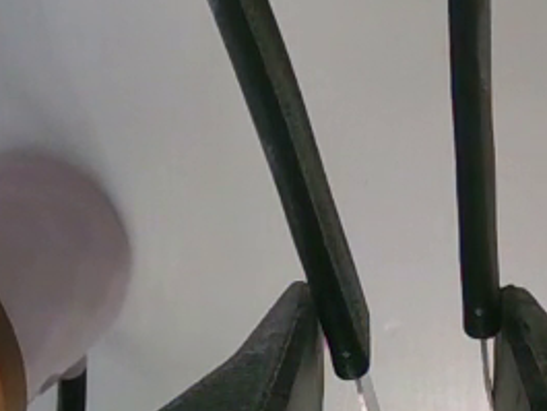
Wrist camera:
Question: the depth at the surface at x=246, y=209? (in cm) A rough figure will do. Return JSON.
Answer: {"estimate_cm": 33}

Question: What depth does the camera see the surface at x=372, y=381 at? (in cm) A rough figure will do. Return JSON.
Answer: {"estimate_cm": 34}

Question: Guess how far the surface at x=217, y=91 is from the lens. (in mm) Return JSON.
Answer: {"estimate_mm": 322}

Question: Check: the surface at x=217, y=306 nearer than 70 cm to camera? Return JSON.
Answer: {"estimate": true}

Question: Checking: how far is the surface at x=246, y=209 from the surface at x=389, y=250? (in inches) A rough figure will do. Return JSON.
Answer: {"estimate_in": 2}

